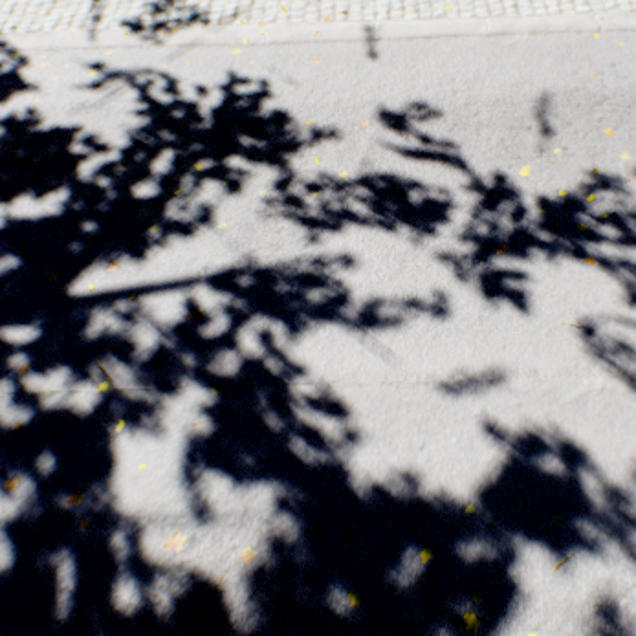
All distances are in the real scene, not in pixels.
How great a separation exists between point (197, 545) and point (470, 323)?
2.47 meters

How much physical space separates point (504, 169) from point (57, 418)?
431cm

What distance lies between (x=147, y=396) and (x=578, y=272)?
3594mm

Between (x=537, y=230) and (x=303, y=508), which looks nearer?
(x=303, y=508)

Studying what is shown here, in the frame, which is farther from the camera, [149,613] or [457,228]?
[457,228]

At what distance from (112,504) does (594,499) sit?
3281mm

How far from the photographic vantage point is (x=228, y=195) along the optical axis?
228 inches

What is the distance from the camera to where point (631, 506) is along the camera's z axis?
12.4 feet

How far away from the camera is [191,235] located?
18.4 ft

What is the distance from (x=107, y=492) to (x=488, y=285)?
3.20m

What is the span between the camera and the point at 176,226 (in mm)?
5697

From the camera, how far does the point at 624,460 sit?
155 inches

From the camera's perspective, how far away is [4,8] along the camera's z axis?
8.10 meters

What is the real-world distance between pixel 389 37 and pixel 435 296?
12.0ft

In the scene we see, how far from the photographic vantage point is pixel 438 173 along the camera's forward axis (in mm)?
5477

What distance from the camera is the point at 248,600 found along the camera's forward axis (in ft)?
13.3

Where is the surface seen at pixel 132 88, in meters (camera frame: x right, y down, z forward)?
(-2.06, -2.64, 6.84)

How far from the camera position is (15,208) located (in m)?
6.15

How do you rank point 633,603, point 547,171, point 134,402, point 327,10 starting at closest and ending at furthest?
point 633,603, point 134,402, point 547,171, point 327,10

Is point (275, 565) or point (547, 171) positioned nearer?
point (275, 565)

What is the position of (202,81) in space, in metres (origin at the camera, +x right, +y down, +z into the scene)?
(-1.29, -2.73, 6.73)

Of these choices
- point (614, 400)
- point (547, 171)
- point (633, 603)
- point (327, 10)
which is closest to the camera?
point (633, 603)

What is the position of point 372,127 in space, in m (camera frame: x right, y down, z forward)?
(0.59, -2.01, 5.93)
